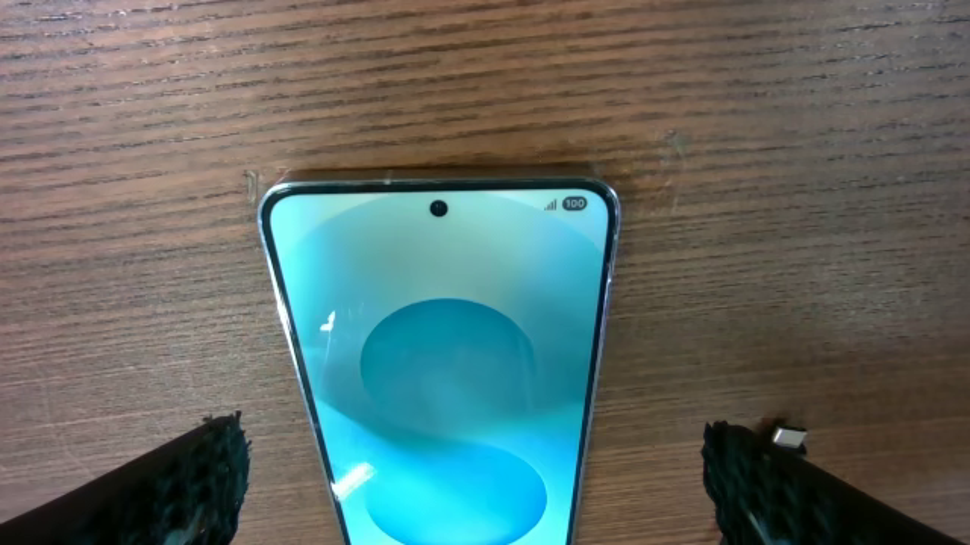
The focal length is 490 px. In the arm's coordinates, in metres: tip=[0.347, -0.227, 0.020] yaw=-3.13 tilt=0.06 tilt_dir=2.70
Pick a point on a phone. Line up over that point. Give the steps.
Phone: pixel (443, 273)
Going straight down, the gripper lands at: (476, 370)
Error right in the image ≈ -0.007 m
Error up in the image ≈ 0.027 m
Image right, in the arm's axes = (cos(yaw), sin(yaw)) = (cos(-3.13), sin(-3.13)) = (-1.000, -0.012)
Image up, in the arm's axes = (-sin(yaw), cos(yaw)) = (0.012, -1.000)
Move = error right · image right + error up · image up = -0.007 · (-1.000, -0.012) + 0.027 · (0.012, -1.000) = (0.007, -0.027) m
Target = tip + move = (0.347, -0.227) + (0.007, -0.027) = (0.354, -0.254) m
Distance to move = √(0.007² + (-0.027)²) = 0.028 m
Already lined up (within 0.02 m)? 0.028 ≥ 0.02, so no
